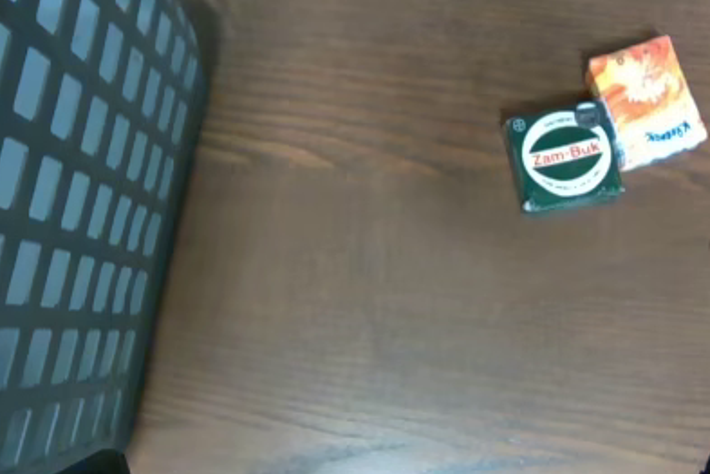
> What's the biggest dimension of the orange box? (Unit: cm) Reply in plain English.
The longest visible dimension of the orange box is 7.4 cm.
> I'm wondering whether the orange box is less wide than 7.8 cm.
Yes.
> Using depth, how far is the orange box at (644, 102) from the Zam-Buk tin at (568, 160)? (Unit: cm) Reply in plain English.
The straight-line distance between the orange box and the Zam-Buk tin is 6.0 cm.
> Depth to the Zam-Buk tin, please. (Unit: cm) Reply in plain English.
In this image, the depth of the Zam-Buk tin is roughly 37.4 cm.
